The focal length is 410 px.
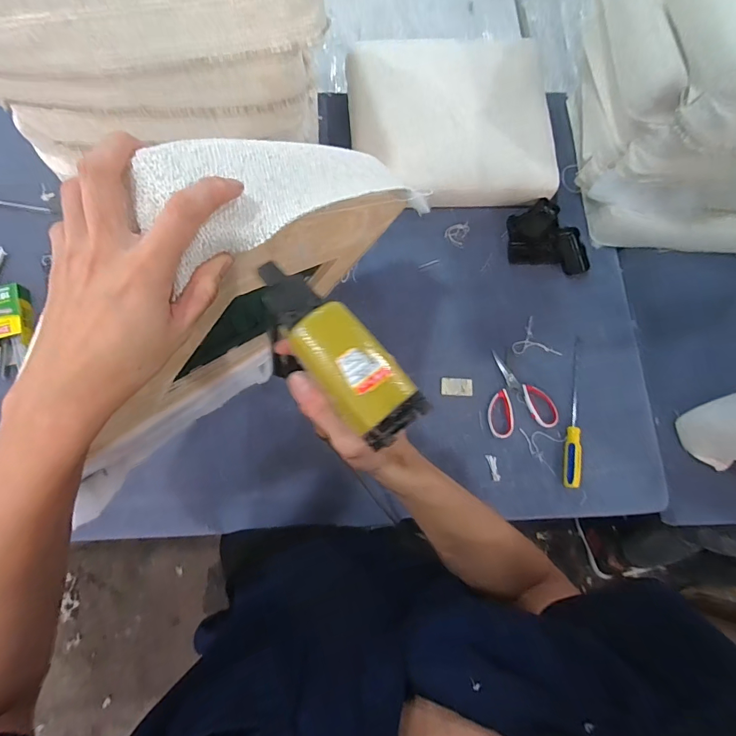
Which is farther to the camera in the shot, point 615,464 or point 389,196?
point 615,464

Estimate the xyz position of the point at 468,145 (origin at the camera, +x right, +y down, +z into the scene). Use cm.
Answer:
(21.9, -48.4, 88.9)

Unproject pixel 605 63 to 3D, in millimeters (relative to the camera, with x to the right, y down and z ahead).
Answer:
(473, -605, 814)

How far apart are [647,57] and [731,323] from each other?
56.9 centimetres

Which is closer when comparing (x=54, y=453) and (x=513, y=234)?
(x=54, y=453)

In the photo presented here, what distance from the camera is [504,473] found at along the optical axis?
79.1cm

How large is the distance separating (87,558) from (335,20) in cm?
191.2

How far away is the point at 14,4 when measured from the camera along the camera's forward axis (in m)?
0.438

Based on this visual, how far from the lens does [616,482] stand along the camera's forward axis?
0.789 metres

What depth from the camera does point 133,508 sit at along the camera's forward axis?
2.441 ft

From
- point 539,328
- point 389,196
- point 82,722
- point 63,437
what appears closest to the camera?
point 63,437

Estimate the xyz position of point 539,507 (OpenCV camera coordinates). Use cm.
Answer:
(32.3, 26.2, 77.1)

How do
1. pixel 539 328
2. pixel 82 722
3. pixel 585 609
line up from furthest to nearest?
1. pixel 82 722
2. pixel 539 328
3. pixel 585 609

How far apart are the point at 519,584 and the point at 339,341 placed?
0.322 m

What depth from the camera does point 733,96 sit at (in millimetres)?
588

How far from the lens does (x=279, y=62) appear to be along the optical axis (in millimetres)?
598

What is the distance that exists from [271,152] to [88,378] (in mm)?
228

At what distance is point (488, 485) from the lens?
30.99 inches

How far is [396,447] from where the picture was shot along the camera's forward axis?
32.8 cm

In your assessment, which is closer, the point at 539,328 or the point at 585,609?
the point at 585,609

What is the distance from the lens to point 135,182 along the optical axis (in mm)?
248

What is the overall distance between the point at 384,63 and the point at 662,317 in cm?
85.1

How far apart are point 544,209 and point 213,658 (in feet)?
3.197
